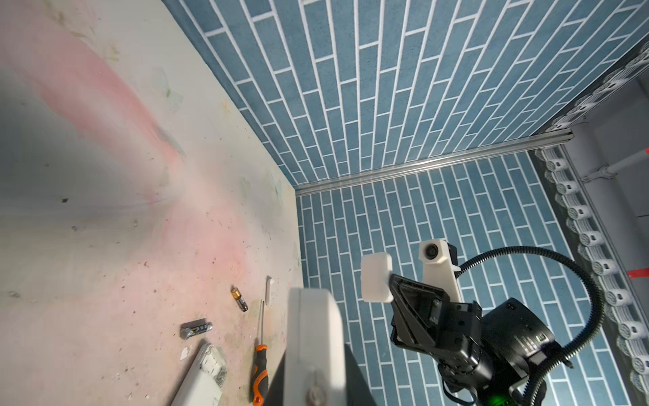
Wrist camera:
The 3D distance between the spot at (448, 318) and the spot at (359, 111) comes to 478 millimetres.
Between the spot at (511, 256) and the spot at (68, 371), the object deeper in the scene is the spot at (511, 256).
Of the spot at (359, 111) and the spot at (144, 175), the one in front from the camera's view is the spot at (144, 175).
